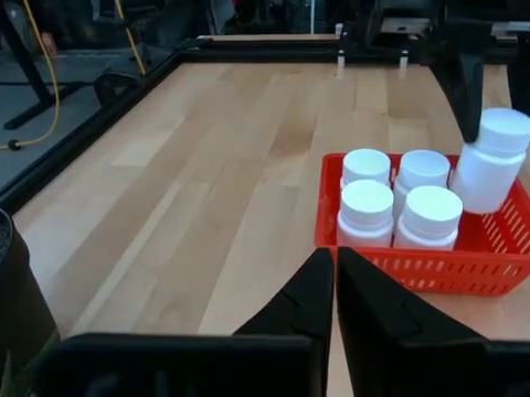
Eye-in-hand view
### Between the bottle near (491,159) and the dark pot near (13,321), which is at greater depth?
the bottle

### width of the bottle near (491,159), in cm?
roughly 4 centimetres

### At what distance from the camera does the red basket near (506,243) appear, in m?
roughly 0.26 metres

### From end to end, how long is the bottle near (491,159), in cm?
roughly 8 centimetres

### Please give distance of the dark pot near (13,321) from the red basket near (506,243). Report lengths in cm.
roughly 32 centimetres

